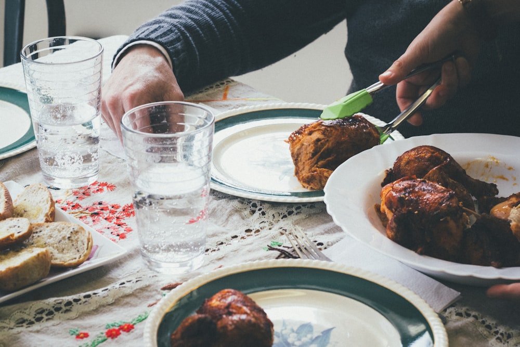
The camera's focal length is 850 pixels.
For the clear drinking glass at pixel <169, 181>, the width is 0.071 meters.
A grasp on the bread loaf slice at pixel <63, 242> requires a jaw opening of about 0.058 meters.
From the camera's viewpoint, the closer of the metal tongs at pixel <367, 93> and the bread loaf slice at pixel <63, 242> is the bread loaf slice.
